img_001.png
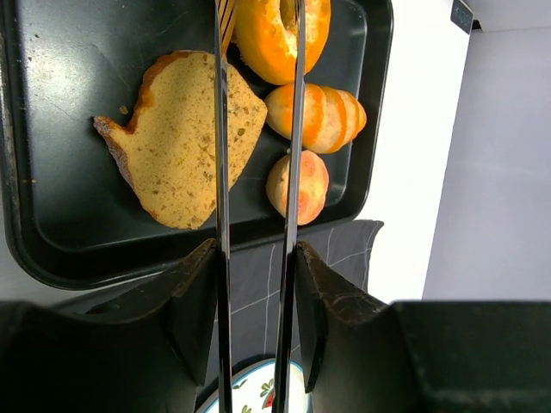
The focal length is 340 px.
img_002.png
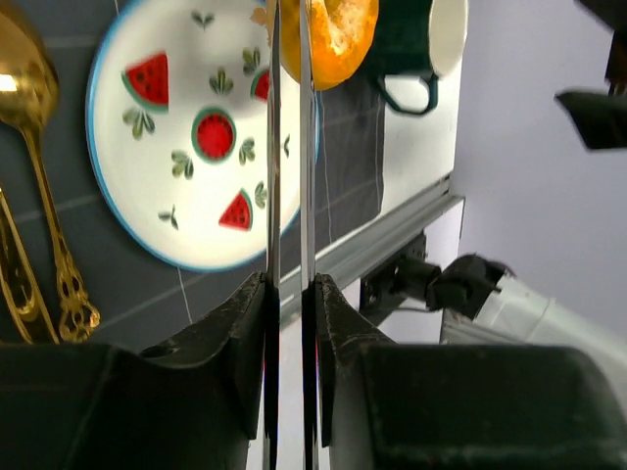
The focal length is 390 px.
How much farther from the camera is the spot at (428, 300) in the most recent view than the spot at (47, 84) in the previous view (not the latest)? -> 15.1 inches
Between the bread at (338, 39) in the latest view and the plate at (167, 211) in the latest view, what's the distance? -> 6.3 inches
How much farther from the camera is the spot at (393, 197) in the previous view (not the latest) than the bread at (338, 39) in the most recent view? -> 11.3 inches
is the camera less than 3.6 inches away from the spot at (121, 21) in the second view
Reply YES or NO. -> NO
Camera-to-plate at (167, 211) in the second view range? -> 10.7 inches
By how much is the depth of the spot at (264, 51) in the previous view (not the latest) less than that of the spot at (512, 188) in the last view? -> 19.9 inches
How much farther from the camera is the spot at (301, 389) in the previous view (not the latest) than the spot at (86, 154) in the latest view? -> 7.0 inches
